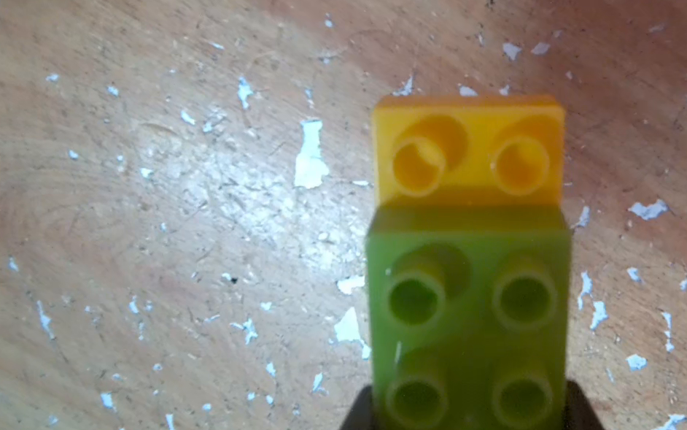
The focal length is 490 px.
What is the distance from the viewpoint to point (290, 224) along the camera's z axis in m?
0.159

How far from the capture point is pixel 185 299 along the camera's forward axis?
0.577 feet

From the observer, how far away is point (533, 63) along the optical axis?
0.406ft

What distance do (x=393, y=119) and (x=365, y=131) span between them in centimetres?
6.9

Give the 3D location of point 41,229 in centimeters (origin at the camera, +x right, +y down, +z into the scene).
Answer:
(-8.6, 0.1, 17.7)

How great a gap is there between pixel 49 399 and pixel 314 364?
0.088m

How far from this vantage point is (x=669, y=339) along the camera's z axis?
0.473 ft

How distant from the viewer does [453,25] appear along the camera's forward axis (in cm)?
12.5

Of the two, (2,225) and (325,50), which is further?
(2,225)

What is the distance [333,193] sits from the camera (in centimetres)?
15.2

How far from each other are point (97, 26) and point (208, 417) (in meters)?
0.120

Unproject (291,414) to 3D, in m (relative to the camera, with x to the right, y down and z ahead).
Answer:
(-0.014, 0.060, 0.185)

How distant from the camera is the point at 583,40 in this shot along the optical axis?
0.387 ft

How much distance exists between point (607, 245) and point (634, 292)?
18 mm

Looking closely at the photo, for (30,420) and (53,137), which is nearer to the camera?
(53,137)

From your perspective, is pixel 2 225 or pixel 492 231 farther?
pixel 2 225

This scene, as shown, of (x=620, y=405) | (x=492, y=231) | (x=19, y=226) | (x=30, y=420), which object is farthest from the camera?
(x=30, y=420)

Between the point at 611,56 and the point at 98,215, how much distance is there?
156 mm

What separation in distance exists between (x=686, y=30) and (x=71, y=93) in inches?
6.80

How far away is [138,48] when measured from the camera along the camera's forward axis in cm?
14.9

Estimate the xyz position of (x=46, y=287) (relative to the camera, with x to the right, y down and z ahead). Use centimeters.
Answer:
(-8.7, 1.8, 18.4)

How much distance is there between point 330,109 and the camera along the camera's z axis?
14.2 centimetres

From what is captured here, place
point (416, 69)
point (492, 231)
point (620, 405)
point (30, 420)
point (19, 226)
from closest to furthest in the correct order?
1. point (492, 231)
2. point (416, 69)
3. point (620, 405)
4. point (19, 226)
5. point (30, 420)
